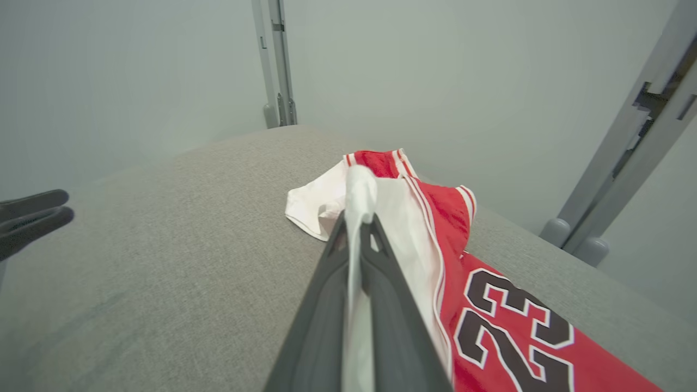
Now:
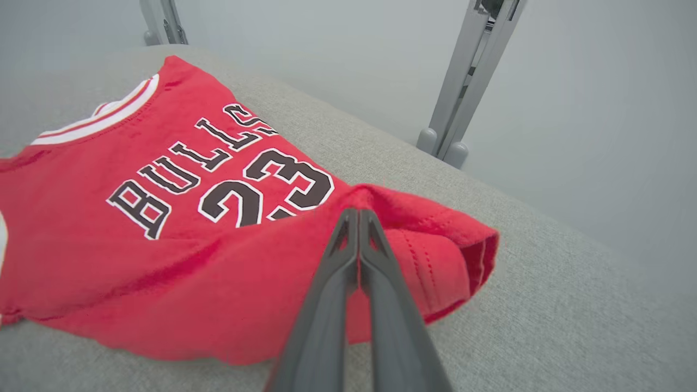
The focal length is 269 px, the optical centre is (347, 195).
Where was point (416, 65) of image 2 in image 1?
[548, 154]
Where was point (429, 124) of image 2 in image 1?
[558, 214]
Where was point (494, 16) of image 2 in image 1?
[655, 114]
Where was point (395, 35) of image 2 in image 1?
[525, 122]
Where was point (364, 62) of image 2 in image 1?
[483, 145]
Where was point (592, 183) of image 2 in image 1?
out of view
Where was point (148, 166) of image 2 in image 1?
hidden
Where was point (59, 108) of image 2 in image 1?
[225, 193]
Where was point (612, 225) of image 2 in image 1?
out of view
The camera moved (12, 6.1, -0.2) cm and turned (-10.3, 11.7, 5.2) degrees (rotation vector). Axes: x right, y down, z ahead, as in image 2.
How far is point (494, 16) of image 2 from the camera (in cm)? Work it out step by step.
In image 1: (655, 114)
Lens distortion: too large to triangulate
Estimated depth ≈ 42.1 cm
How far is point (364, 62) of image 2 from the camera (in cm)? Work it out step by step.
In image 1: (483, 145)
Lens distortion: small
With the camera's turn undone = (483, 145) rotated by (10.3, -11.7, -5.2) degrees = (418, 89)
Shift in x = 418 - 364 = 54 px
Pixels from centre = 418 - 347 = 71 px
Depth = (focal length · move right - pixels from centre · move ahead) / shift = (269 · 12 - 71 · (-0.2)) / 54 = (3228 - (-14.2)) / 54 = 3242.2 / 54 = 60.0 cm
